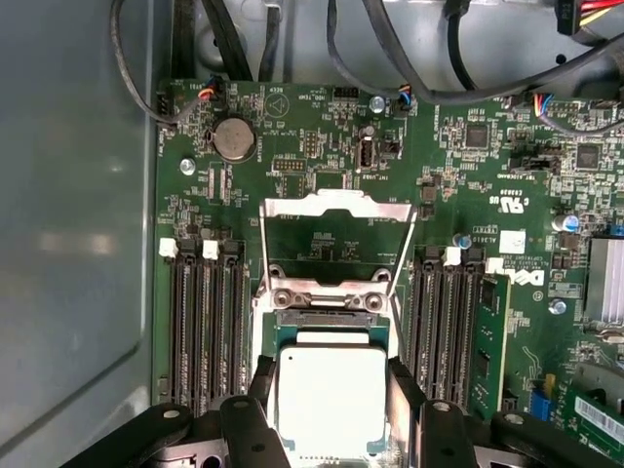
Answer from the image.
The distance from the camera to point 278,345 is 15 cm.
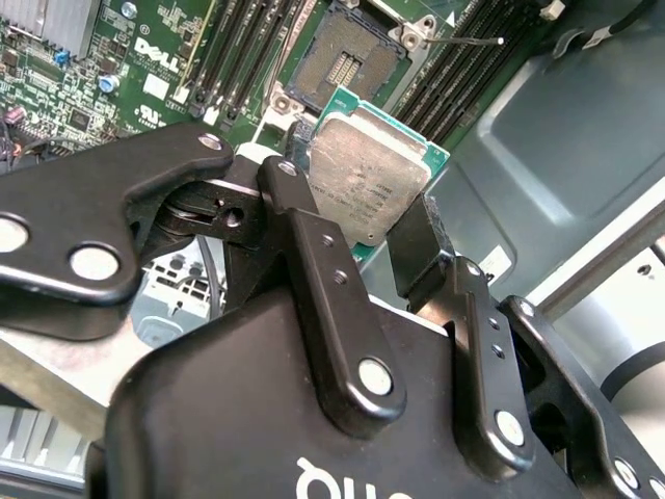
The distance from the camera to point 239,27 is 23 cm.
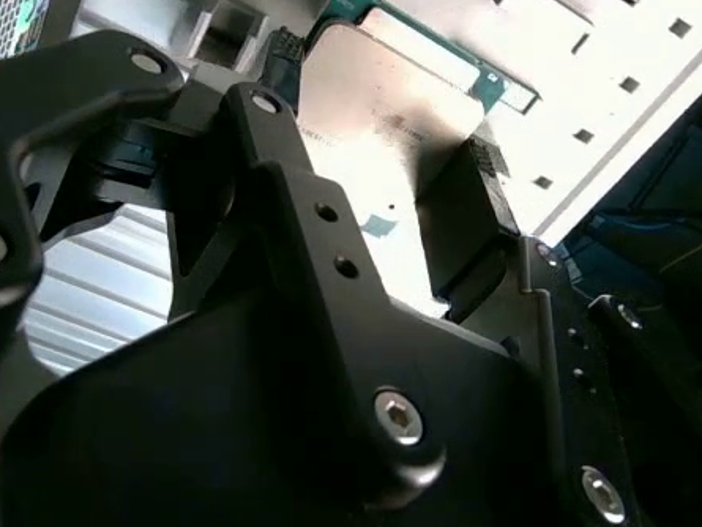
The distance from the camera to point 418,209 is 16 cm.
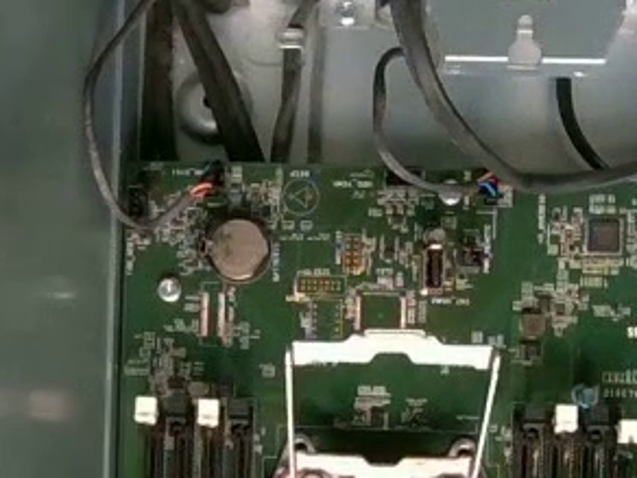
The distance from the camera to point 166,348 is 30 cm.
